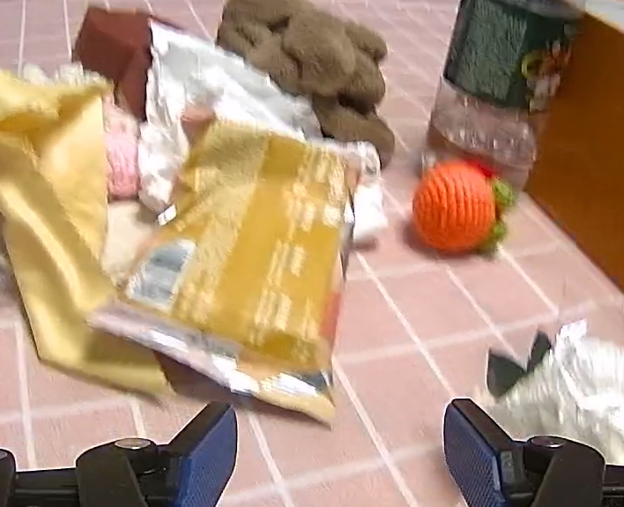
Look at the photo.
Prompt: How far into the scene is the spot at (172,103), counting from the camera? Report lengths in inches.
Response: 11.1

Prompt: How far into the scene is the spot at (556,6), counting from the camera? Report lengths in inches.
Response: 11.1

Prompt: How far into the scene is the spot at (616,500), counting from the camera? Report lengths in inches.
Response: 3.4

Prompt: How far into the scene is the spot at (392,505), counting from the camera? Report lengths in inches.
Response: 7.8

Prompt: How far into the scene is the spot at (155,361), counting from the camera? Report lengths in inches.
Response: 8.6

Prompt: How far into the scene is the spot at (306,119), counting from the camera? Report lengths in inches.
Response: 13.6

